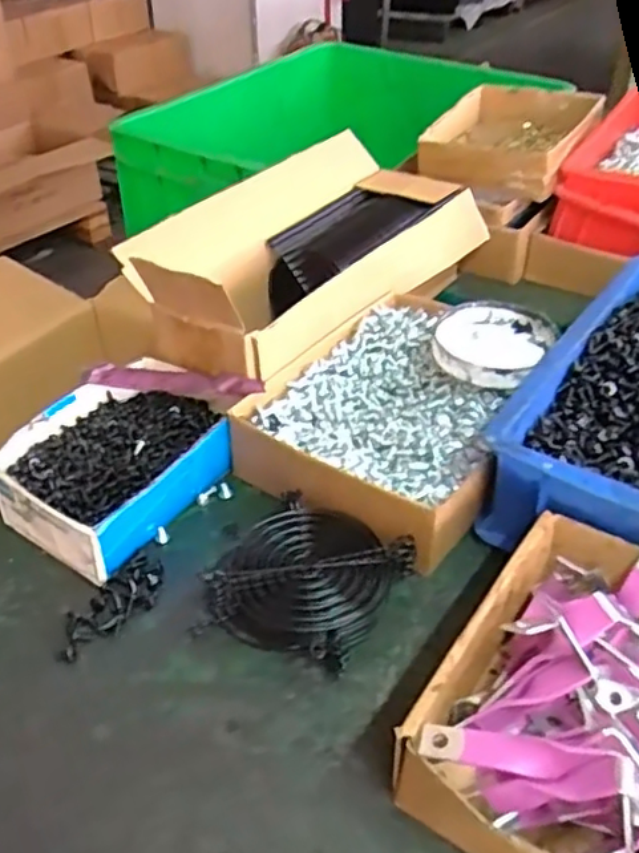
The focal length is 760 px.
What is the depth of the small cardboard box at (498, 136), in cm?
78.3
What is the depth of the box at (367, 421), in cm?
53.9
